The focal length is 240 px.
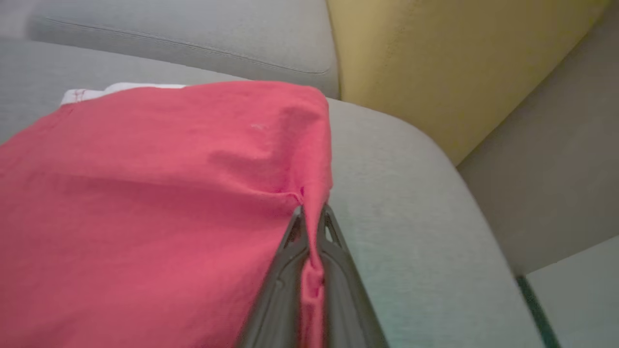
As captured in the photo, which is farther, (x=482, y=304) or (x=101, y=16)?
(x=101, y=16)

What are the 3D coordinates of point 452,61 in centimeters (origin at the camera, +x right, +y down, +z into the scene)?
(21.7, -20.0, 35.4)

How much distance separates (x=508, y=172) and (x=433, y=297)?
445mm

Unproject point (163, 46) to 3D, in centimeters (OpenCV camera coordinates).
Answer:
(-24.1, -24.2, 38.2)

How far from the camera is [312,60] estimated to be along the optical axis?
0.448 meters

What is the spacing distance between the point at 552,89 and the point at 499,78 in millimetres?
121

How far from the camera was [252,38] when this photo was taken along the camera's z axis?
1.380ft

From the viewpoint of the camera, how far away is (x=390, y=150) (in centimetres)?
27.0

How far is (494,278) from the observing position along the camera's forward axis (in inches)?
7.63

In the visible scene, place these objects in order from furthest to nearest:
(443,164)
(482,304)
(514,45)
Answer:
(514,45) → (443,164) → (482,304)

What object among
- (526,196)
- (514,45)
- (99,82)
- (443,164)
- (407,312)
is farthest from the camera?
(526,196)

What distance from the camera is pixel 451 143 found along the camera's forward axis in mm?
472

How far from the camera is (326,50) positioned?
1.606 ft

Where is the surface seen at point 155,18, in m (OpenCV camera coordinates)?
(-0.261, -0.298, 0.390)

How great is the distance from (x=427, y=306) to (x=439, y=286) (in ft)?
0.071

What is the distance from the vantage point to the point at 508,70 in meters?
0.359

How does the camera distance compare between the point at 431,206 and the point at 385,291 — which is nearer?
the point at 385,291

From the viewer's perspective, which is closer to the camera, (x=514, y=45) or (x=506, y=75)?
(x=514, y=45)

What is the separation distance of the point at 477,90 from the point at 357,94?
0.197 m

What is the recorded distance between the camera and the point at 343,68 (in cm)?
48.5

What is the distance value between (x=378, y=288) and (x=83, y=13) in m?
0.592

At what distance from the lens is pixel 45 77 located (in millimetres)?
199

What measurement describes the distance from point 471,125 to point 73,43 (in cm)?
70.1
